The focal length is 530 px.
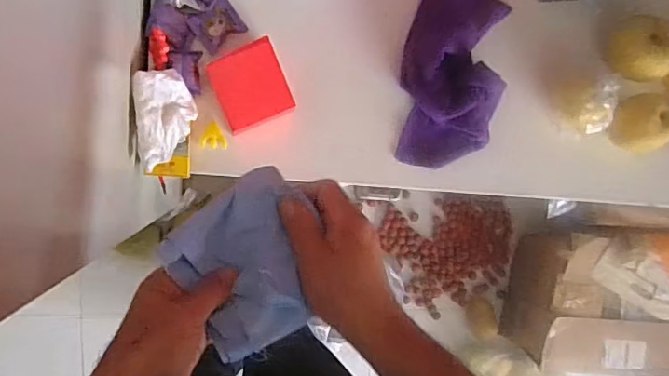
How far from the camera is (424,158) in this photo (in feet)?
2.46

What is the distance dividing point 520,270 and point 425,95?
3.194ft

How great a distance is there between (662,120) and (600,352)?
922 millimetres

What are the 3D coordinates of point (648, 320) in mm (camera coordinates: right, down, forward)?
(829, 357, 1448)

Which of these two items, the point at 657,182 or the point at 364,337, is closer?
the point at 364,337

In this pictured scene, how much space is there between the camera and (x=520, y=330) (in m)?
1.50

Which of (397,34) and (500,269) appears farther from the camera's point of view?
(500,269)

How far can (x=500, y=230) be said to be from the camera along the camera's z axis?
156.5cm

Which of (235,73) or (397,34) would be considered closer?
(235,73)

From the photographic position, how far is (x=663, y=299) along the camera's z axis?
143.3cm

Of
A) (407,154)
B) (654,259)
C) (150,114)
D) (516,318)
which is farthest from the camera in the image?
(516,318)

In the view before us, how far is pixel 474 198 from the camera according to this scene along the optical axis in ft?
5.03

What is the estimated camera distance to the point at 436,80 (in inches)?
28.40

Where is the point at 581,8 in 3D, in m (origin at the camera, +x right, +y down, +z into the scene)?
(0.371, -0.268, 0.861)

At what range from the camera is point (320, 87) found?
0.74 meters

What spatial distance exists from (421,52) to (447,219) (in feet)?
2.85

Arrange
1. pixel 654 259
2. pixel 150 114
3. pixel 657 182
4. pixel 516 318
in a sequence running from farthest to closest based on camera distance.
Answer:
pixel 516 318 → pixel 654 259 → pixel 657 182 → pixel 150 114

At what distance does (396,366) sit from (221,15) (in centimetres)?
49.0

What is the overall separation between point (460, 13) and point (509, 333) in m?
1.08

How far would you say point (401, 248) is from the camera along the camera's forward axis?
1.51m

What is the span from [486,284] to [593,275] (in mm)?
290

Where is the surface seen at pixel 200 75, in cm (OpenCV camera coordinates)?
(-17.3, -14.2, 68.0)

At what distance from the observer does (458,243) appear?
1548mm
